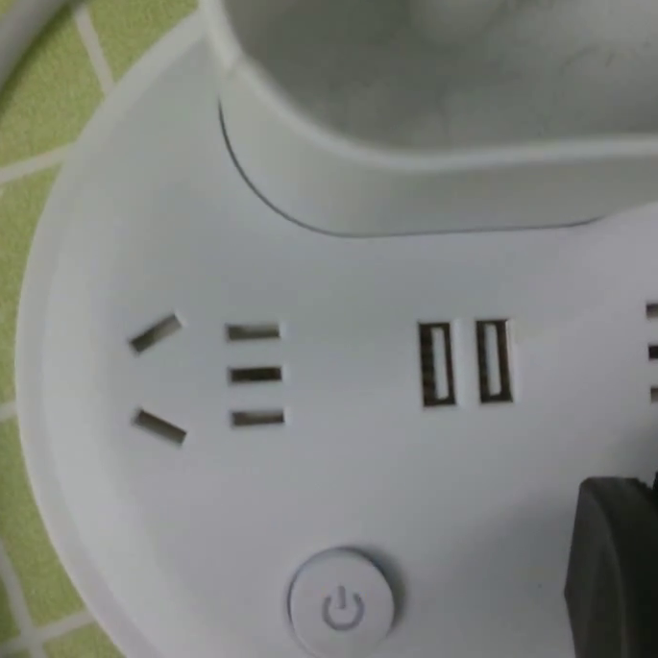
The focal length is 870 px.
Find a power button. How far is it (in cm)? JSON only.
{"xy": [340, 602], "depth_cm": 12.5}
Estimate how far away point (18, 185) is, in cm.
15.1
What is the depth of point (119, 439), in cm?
12.4
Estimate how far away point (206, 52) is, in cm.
12.6
